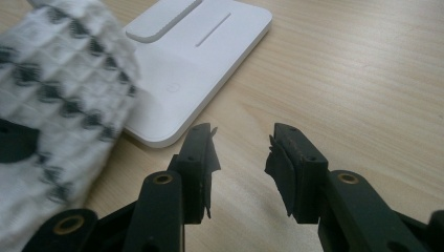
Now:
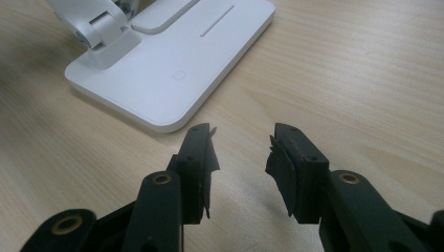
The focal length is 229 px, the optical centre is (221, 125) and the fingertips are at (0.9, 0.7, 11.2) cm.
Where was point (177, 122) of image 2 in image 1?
[170, 137]
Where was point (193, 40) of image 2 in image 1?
[188, 50]
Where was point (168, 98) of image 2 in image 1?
[161, 112]
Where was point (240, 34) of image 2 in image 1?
[236, 44]
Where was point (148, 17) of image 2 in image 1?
[142, 24]
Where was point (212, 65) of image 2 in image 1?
[206, 77]
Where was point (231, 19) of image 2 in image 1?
[228, 28]
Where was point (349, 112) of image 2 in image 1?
[344, 129]
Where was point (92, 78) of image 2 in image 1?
[89, 92]
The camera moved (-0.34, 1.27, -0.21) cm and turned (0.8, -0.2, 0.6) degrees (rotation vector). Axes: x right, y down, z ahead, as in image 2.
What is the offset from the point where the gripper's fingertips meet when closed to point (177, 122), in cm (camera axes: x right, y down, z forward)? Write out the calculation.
Same point in image 1: (170, 137)
Lens distortion: small
Corrected for the turn = (170, 137) rotated by (-0.8, 0.2, -0.6) degrees = (171, 141)
Parallax in y = 141 - 122 = 19 px
Pixels from centre = 141 - 125 = 16 px
Depth = (focal length * move down - pixels from centre * move ahead) / parallax = (229 * 1.27 - 16 * (-0.21)) / 19 = (290.83 - (-3.36)) / 19 = 294.19 / 19 = 15.5 cm
Right of the camera = (x - centre x) * depth / focal length = (177 - 221) * 15.5 / 229 = -3.0 cm
Down from the camera = (y - centre y) * depth / focal length = (122 - 125) * 15.5 / 229 = -0.2 cm
From the fingertips = (right, down, depth) - fingertips = (-3.0, -0.2, 15.5) - (0.9, 0.7, 11.2) = (-3.9, -0.9, 4.3) cm
Would the fingertips close on that exact spot? no
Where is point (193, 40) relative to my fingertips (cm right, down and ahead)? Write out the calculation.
Same point in image 1: (188, 50)
Lens distortion: small
Corrected for the turn = (188, 50) rotated by (-0.8, 0.2, -0.6) degrees = (188, 54)
Parallax in y = 54 - 40 = 14 px
Pixels from centre = 54 - 125 = -71 px
Depth = (focal length * move down - pixels from centre * move ahead) / parallax = (229 * 1.27 - (-71) * (-0.21)) / 14 = (290.83 - 14.91) / 14 = 275.92 / 14 = 19.7 cm
Right of the camera = (x - centre x) * depth / focal length = (193 - 221) * 19.7 / 229 = -2.4 cm
Down from the camera = (y - centre y) * depth / focal length = (40 - 125) * 19.7 / 229 = -7.3 cm
From the fingertips = (right, down, depth) - fingertips = (-2.4, -7.3, 19.7) - (0.9, 0.7, 11.2) = (-3.3, -8.0, 8.5) cm
Would the fingertips close on that exact spot? no
